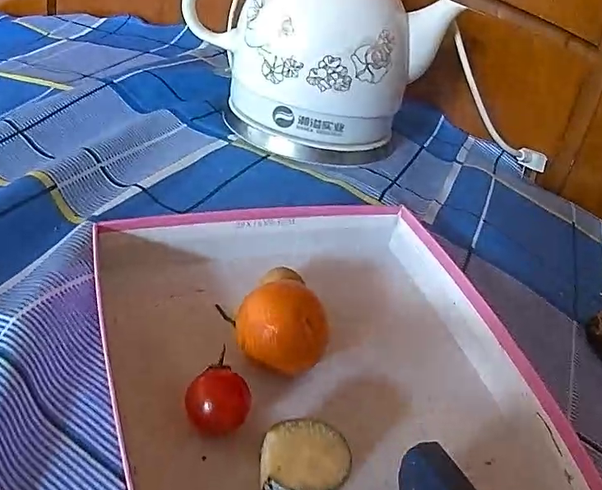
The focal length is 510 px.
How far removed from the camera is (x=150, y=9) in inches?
24.89

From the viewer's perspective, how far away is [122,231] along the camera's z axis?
0.24m

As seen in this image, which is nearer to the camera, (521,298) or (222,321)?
(222,321)

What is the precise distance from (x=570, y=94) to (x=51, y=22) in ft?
2.22

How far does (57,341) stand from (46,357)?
11 mm

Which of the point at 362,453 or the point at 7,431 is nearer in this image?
the point at 7,431

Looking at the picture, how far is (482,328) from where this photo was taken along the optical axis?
251 mm

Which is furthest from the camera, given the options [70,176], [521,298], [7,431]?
[521,298]

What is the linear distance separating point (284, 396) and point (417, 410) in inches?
2.55

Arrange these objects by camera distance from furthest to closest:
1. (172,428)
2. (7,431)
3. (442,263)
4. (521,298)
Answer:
(521,298) → (442,263) → (172,428) → (7,431)

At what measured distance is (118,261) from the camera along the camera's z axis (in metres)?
0.24

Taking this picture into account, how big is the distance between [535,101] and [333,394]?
42.5 centimetres

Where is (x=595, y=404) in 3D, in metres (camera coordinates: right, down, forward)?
(0.188, 0.090, 0.265)

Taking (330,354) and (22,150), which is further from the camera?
(22,150)

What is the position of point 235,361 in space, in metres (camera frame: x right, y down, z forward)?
(-0.029, 0.053, 0.222)

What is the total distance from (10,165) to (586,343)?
42.6 centimetres

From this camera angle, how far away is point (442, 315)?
0.28m

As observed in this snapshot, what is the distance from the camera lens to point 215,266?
0.885ft

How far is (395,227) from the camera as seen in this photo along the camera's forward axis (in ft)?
1.01

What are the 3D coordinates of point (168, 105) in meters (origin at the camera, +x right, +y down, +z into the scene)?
(-0.115, -0.127, 0.434)

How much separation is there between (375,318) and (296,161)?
6.70 inches

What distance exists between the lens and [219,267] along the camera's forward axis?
0.883 ft

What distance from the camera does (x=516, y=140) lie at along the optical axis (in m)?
0.52
